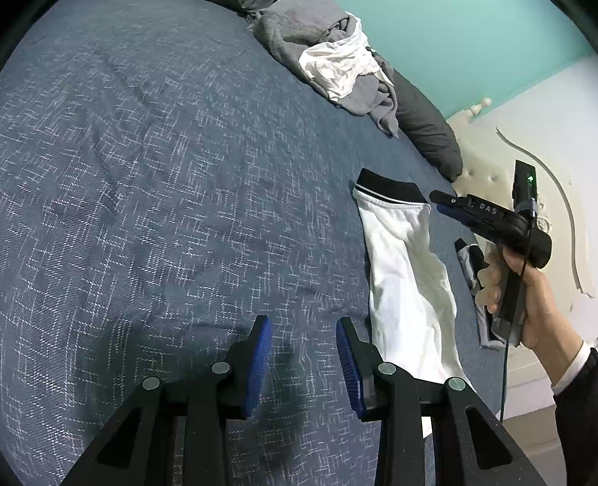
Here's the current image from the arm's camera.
(1) What distance is there between the cream headboard seen at [492, 165] and pixel [188, 320]? Give it in cm. Answer in JSON.
Solution: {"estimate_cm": 132.1}
(2) How far does pixel [188, 320] lie from the point of view of this shot? Give it in cm. Answer in JSON.
Solution: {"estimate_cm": 12.4}
(3) depth of the white shirt seen at [407, 281]
Give it in cm. Answer in JSON.
Solution: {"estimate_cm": 25.6}
(4) Does the cream headboard seen at [492, 165] appear closer to the camera than the bed seen at [147, 188] in this picture? Answer in JSON.
Solution: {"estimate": false}
(5) how far is the bed seen at [147, 188] from the white shirt seen at [407, 281] in real life
Give it in cm. Answer in JSON.
Solution: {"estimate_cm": 26.7}
(6) From this vantage point, how far off is pixel [365, 246]? Give it in cm. Answer in JSON.
Solution: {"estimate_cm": 27.9}
(7) Which would the camera see as farther away: pixel [250, 145] or pixel [232, 183]? Answer in JSON.
Solution: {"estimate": "pixel [250, 145]"}
(8) Pixel [362, 202] — depth? Give it in cm. Answer in JSON.
Solution: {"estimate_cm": 29.9}
